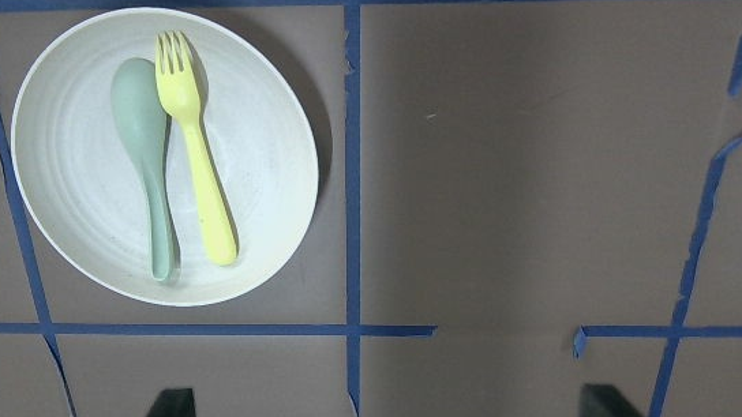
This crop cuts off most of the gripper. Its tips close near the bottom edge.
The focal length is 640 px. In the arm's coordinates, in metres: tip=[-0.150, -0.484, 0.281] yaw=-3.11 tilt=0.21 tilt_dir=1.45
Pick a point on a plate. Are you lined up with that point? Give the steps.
Plate: at (78, 184)
Going straight down, the gripper lands at: (379, 127)
Error right in the image: about -0.206 m
Error up in the image: about -0.035 m
Image right, in the arm's axes = (cos(yaw), sin(yaw)) = (cos(-3.11), sin(-3.11)) = (-1.000, -0.032)
Image up, in the arm's axes = (-sin(yaw), cos(yaw)) = (0.032, -1.000)
Move = error right * image right + error up * image up = -0.206 * (-1.000, -0.032) + (-0.035) * (0.032, -1.000) = (0.205, 0.042) m
Target = tip + move = (-0.150, -0.484) + (0.205, 0.042) = (0.055, -0.442) m
Length of the move = sqrt(0.205^2 + 0.042^2) = 0.209 m
Lined up (within 0.02 m)? 0.209 >= 0.02, so no
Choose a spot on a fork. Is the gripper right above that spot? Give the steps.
Fork: at (175, 76)
Going straight down, the gripper lands at: (379, 127)
Error right in the image: about -0.126 m
Error up in the image: about 0.038 m
Image right, in the arm's axes = (cos(yaw), sin(yaw)) = (cos(-3.11), sin(-3.11)) = (-1.000, -0.032)
Image up, in the arm's axes = (-sin(yaw), cos(yaw)) = (0.032, -1.000)
Move = error right * image right + error up * image up = -0.126 * (-1.000, -0.032) + 0.038 * (0.032, -1.000) = (0.127, -0.034) m
Target = tip + move = (-0.150, -0.484) + (0.127, -0.034) = (-0.023, -0.518) m
Length of the move = sqrt(0.127^2 + (-0.034)^2) = 0.131 m
Lined up (within 0.02 m)? 0.131 >= 0.02, so no
